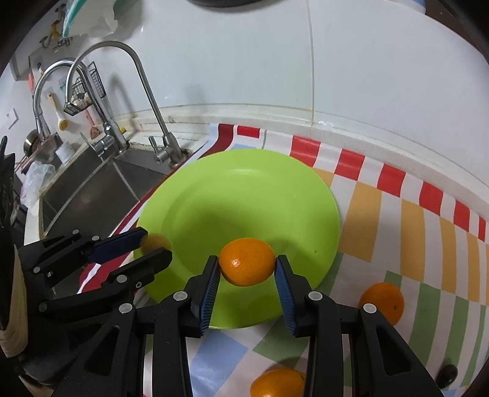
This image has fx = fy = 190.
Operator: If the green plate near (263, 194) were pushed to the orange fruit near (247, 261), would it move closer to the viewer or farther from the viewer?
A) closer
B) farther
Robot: A
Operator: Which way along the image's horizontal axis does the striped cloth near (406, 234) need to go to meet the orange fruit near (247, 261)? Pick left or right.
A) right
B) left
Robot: B
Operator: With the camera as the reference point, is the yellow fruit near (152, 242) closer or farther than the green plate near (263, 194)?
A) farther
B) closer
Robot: B
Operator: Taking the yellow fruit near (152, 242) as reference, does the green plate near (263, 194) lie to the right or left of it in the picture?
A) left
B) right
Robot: B
